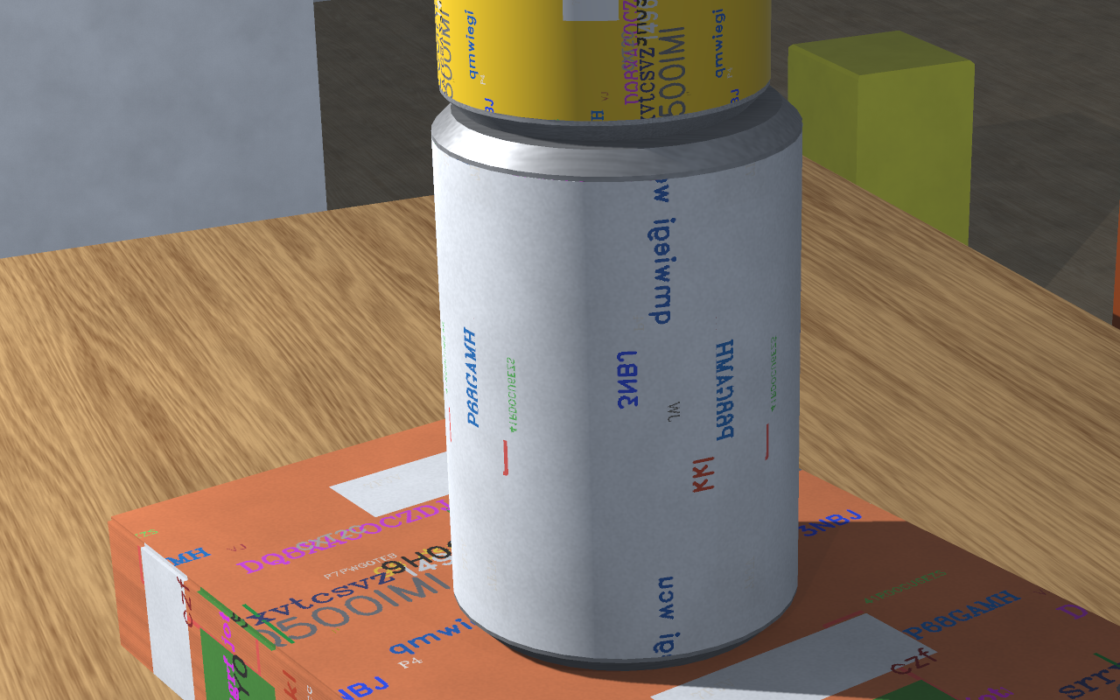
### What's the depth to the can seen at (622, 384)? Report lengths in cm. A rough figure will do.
45 cm

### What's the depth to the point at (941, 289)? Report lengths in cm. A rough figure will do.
78 cm

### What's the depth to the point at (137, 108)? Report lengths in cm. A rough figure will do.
202 cm

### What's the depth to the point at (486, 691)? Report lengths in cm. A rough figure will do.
47 cm

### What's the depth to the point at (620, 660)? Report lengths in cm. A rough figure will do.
47 cm

